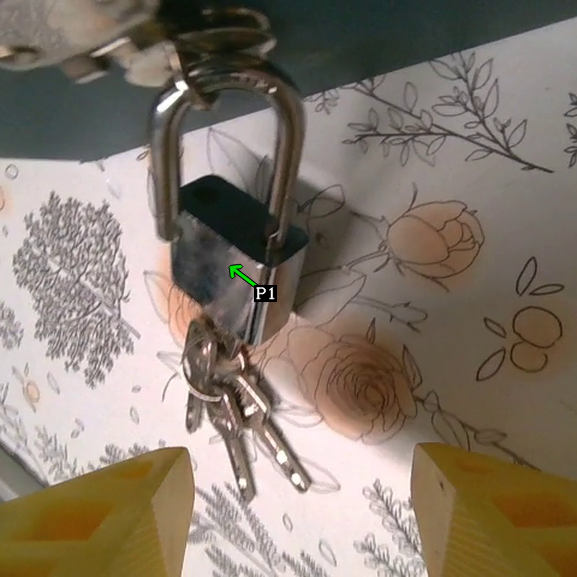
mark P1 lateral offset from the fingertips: left: 1.4 cm
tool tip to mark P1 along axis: 2.0 cm
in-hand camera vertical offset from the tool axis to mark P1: up: 3.5 cm
